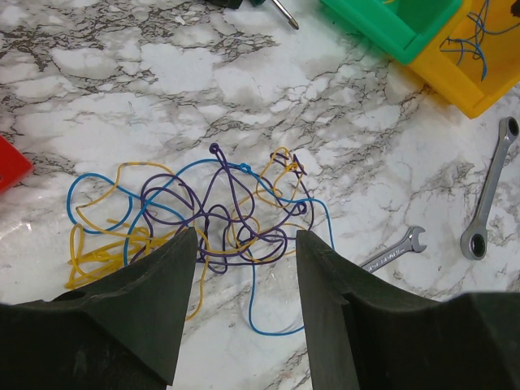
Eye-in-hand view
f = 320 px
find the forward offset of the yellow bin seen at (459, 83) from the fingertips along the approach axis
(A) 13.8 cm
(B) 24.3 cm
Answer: B
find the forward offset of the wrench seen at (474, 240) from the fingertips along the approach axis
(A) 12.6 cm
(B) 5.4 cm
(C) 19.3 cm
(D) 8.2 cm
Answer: A
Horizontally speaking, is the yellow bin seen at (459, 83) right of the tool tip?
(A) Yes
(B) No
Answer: A
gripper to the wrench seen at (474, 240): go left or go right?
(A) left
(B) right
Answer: B
